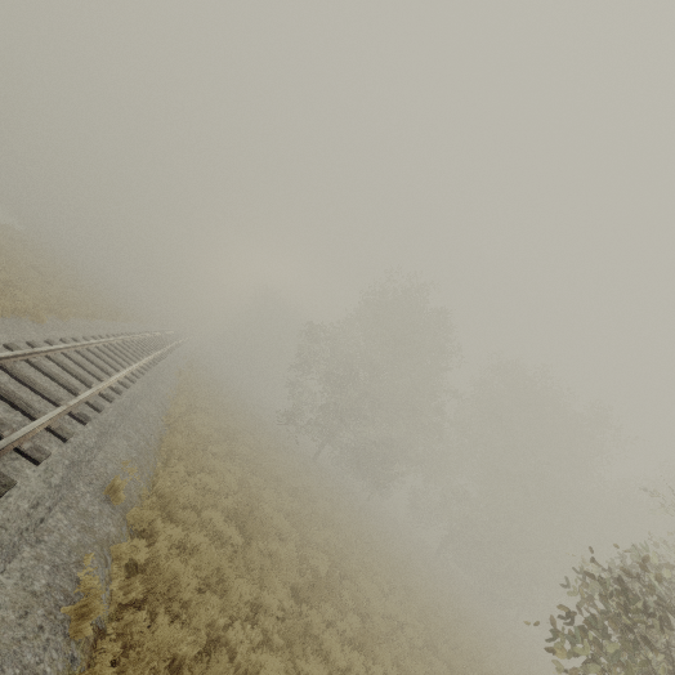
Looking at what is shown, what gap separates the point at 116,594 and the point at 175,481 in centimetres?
469

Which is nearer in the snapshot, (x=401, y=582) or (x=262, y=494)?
(x=262, y=494)

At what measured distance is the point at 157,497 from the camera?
8978mm

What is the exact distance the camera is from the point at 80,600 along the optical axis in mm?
4204

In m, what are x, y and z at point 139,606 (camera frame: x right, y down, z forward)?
(-2.85, 3.84, 5.84)

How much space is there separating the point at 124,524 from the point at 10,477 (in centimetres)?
208

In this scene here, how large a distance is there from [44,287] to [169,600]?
19.4m

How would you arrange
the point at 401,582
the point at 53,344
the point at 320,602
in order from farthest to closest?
the point at 401,582 → the point at 53,344 → the point at 320,602

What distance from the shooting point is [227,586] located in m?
7.44

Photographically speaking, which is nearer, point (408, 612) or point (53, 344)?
point (53, 344)

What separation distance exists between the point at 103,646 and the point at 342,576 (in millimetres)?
10167

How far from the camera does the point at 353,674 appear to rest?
25.1 feet

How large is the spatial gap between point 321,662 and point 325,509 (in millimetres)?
13459

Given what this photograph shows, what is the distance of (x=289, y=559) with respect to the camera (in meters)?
10.4

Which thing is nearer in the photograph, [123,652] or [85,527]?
[123,652]

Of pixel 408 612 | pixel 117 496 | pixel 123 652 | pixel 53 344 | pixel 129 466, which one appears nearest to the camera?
pixel 123 652

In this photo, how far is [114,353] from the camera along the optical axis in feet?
51.7

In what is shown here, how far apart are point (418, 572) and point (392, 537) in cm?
519

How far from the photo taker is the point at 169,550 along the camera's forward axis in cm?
738

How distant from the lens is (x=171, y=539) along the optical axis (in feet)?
23.9

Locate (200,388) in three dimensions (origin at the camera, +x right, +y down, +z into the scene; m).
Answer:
(-8.62, 3.15, 25.27)
